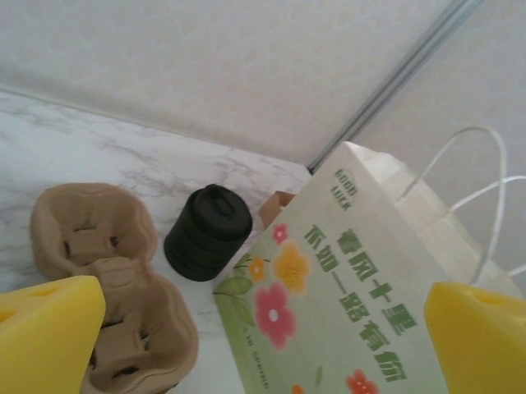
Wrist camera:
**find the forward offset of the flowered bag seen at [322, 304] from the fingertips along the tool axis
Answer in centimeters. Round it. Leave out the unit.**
13

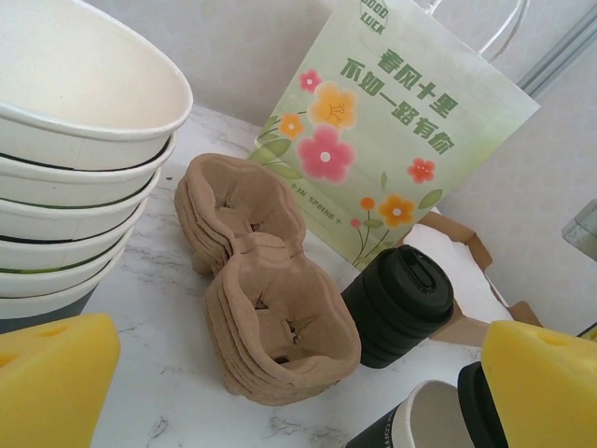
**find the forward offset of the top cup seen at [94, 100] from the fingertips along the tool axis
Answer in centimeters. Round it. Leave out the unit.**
10

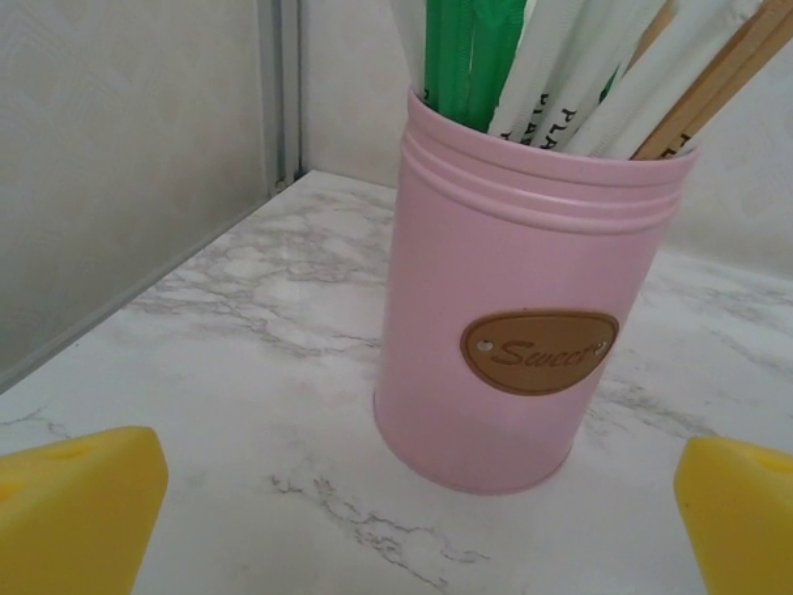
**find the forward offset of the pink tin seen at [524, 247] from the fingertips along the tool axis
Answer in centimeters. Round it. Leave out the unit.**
8

